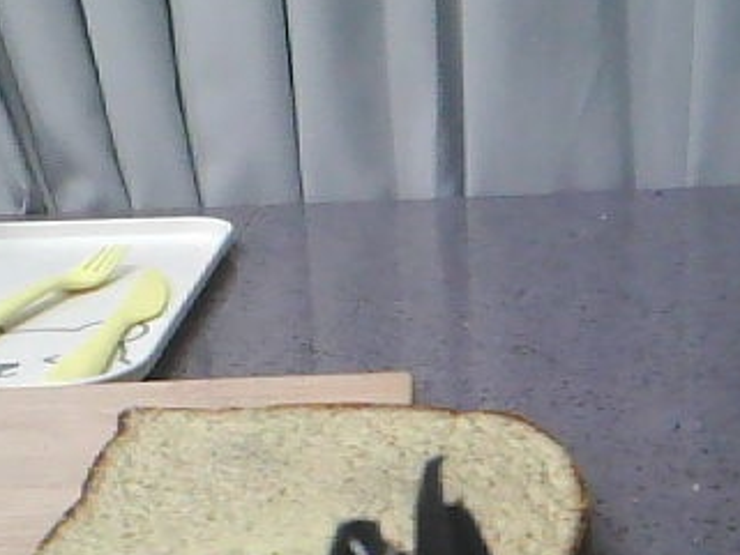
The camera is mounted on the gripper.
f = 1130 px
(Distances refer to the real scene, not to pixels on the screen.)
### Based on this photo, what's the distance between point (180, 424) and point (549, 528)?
about 13.0 cm

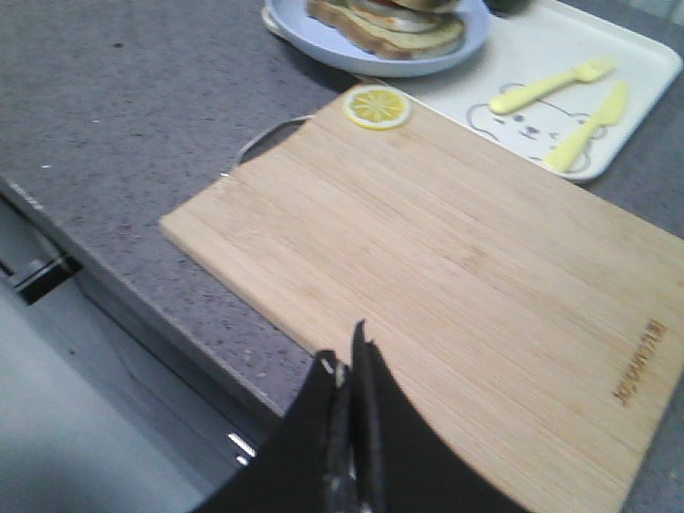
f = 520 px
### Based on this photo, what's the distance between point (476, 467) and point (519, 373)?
about 6.4 cm

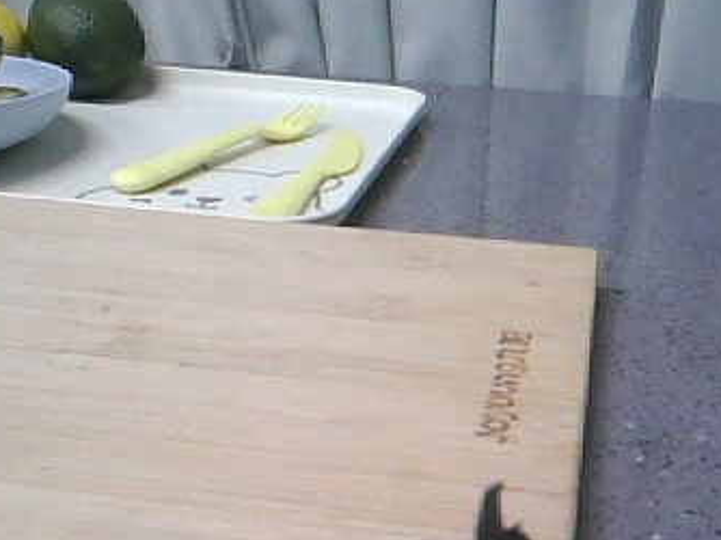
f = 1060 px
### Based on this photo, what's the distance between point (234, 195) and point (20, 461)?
about 25.5 cm

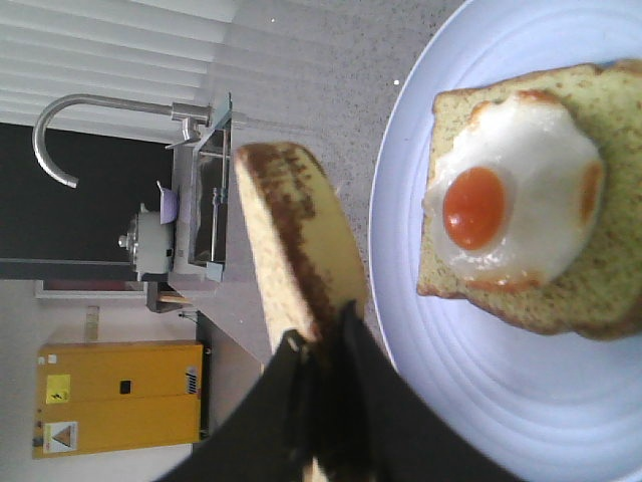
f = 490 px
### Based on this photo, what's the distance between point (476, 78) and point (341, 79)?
about 21.9 cm

